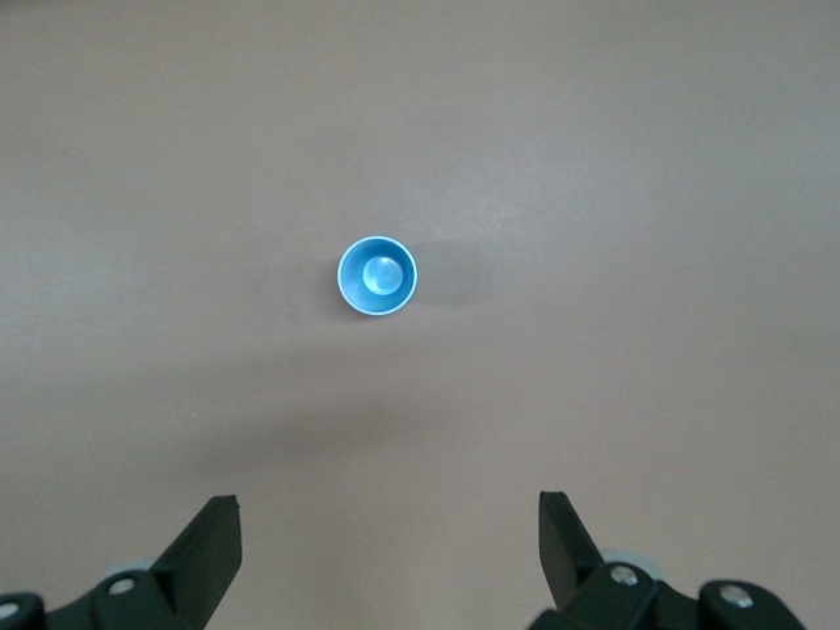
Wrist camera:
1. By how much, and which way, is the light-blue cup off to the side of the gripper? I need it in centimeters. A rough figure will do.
left: 4
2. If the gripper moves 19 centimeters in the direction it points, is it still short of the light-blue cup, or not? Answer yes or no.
Yes.
